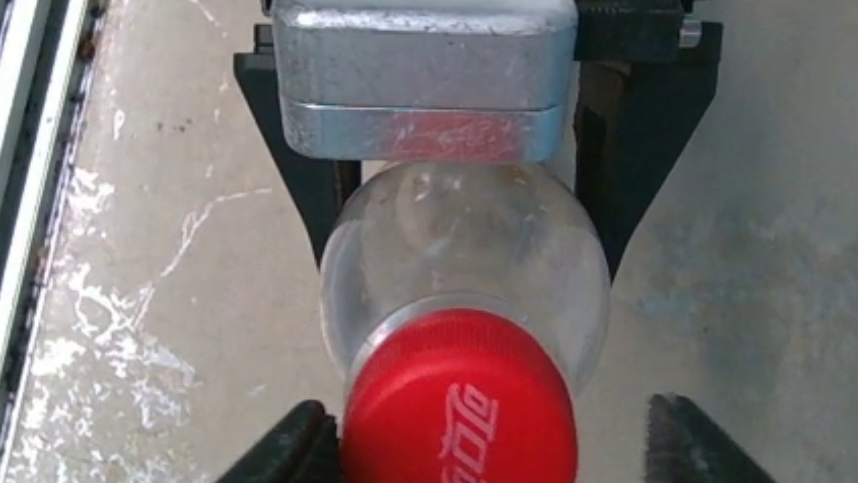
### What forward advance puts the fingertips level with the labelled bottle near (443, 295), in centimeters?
1.7 centimeters.

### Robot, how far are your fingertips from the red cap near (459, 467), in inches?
0.2 inches.

